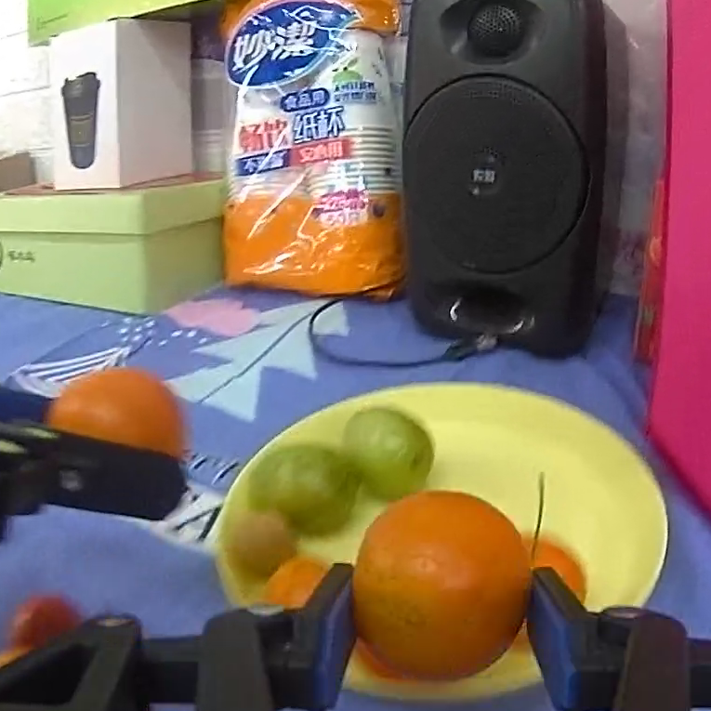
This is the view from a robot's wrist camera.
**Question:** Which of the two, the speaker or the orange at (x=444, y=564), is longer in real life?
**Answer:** the speaker

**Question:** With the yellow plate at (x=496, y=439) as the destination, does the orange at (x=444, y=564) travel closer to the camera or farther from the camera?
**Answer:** farther

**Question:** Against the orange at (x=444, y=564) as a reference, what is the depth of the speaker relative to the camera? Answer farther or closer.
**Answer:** farther

